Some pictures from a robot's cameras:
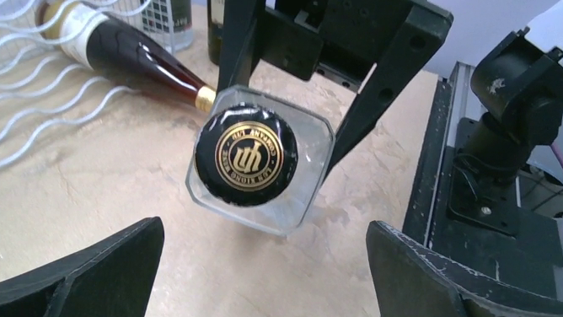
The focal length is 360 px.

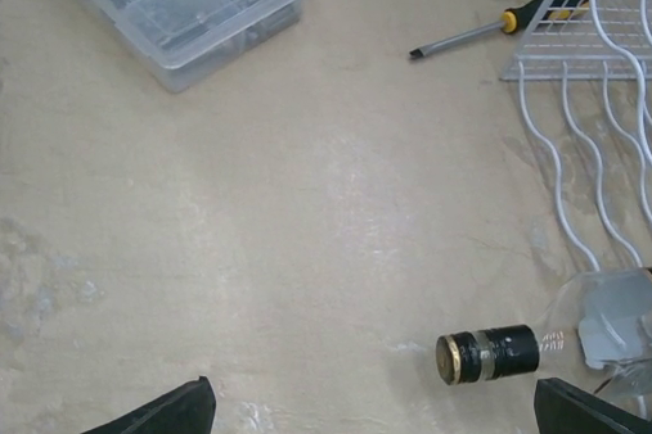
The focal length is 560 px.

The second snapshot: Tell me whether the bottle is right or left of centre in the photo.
Right.

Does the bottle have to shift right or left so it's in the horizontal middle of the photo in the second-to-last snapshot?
Right.

